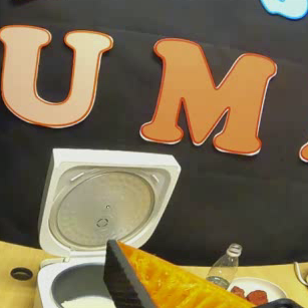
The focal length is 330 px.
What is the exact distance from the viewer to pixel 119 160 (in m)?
0.516

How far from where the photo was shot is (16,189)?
0.911 meters

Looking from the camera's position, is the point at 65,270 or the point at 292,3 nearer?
the point at 65,270

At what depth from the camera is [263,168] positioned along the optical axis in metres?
0.917

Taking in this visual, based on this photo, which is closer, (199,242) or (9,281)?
(9,281)

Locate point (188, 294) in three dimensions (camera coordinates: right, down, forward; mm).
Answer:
(17, 58, 110)

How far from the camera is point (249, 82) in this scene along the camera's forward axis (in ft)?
2.770

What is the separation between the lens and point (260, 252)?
992mm

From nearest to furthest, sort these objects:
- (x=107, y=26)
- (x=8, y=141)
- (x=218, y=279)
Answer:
(x=218, y=279) < (x=107, y=26) < (x=8, y=141)

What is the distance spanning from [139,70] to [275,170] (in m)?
0.517

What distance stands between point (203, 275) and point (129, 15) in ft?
2.703

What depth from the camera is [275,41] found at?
834 millimetres

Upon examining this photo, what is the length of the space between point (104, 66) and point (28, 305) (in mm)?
693

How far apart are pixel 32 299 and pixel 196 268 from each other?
0.462 metres

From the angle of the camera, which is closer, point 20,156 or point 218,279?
point 218,279

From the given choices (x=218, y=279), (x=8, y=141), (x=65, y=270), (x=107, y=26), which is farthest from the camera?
(x=8, y=141)

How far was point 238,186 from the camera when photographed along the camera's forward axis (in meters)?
0.920

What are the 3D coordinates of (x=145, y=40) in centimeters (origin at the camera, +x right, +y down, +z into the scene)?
(-0.7, -33.0, 79.7)

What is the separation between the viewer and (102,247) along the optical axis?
593mm

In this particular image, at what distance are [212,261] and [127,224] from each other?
52.1cm

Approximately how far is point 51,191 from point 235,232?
671mm

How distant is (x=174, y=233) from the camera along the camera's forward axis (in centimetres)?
93.8

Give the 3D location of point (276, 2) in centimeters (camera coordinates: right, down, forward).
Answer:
(40.6, -46.2, 81.0)
